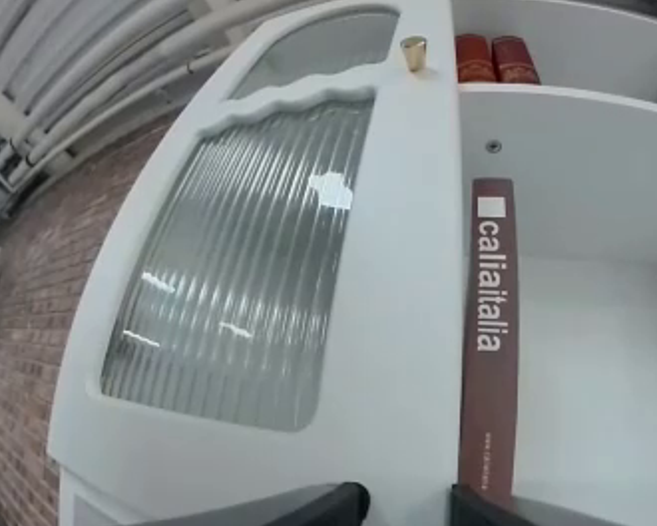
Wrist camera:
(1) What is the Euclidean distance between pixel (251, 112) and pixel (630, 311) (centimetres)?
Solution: I get 50.3 centimetres.
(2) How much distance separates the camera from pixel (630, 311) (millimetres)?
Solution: Looks like 273 millimetres.
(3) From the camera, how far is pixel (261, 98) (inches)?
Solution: About 11.3 inches from the camera.
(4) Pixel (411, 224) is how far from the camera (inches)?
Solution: Close to 5.7 inches.
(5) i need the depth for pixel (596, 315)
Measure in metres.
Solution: Maybe 0.291 metres.
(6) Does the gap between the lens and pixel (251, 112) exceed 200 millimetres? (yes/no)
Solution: yes
